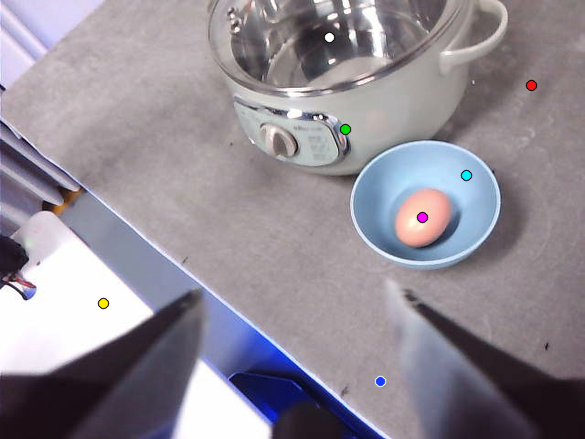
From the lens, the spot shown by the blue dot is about 13.4 inches away.
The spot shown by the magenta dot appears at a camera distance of 14.1 inches.
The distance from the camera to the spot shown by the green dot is 14.1 inches.
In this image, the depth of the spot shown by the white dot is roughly 19.6 inches.
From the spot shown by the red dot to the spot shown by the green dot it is 9.0 inches.
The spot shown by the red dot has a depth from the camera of 17.2 inches.
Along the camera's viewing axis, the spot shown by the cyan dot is 14.4 inches out.
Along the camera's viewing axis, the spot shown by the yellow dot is 18.4 inches out.
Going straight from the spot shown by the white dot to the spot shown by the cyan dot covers 9.8 inches.
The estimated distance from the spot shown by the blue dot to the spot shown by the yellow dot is 12.5 inches.
